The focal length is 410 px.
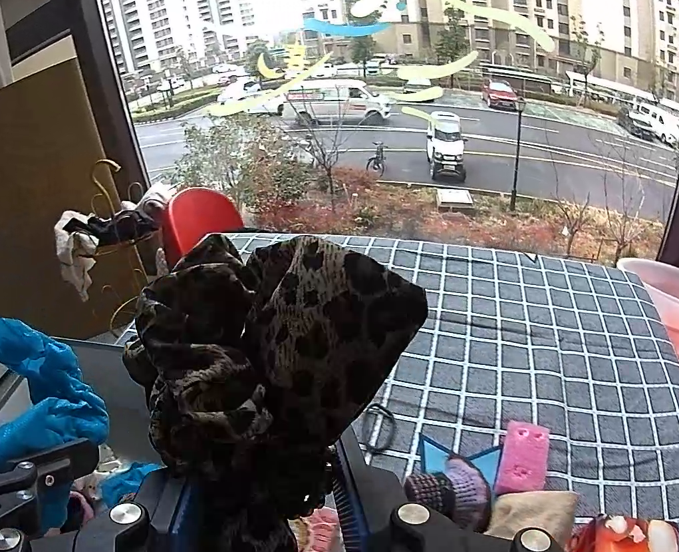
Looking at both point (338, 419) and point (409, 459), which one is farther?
point (409, 459)

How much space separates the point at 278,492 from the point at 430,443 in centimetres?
28.0

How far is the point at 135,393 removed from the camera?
356 millimetres

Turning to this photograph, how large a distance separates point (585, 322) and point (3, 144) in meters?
1.430

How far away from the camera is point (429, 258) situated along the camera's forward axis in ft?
1.963

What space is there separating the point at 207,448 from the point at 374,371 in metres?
0.045

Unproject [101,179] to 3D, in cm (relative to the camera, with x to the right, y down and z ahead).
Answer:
(-66.5, -29.9, 101.4)

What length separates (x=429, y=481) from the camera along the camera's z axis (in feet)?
0.866

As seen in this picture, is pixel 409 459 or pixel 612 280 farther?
pixel 612 280

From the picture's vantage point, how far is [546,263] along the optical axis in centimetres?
57.9

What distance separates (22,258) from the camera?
1.042 meters

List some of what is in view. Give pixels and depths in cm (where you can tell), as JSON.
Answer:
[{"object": "beige cloth", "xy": [534, 515], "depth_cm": 22.3}, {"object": "pink sponge-like block", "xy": [524, 458], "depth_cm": 30.1}, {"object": "window", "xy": [401, 42]}, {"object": "leopard-print scrunchie", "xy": [268, 368]}]

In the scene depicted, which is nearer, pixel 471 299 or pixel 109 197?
pixel 471 299

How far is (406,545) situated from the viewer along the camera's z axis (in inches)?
2.88

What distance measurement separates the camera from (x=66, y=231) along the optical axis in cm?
89.4

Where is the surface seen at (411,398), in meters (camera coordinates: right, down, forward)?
(0.074, 0.118, 0.391)

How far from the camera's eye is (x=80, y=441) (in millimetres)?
138

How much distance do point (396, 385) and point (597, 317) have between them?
304 mm
